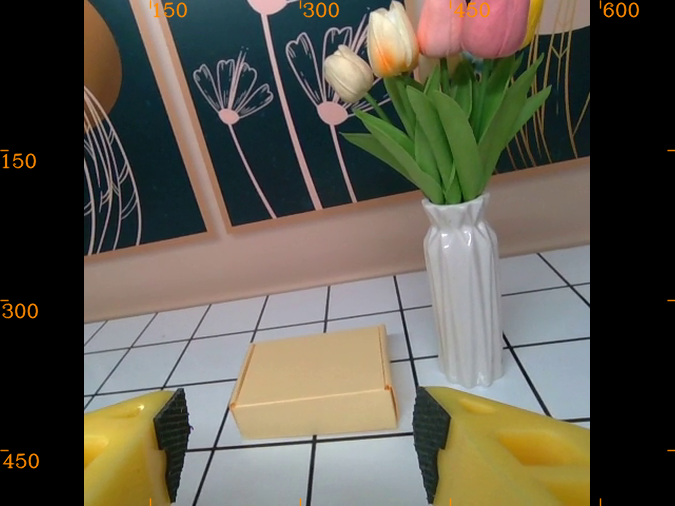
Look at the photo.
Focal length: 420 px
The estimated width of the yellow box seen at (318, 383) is eleven centimetres.
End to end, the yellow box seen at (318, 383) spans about fifteen centimetres.
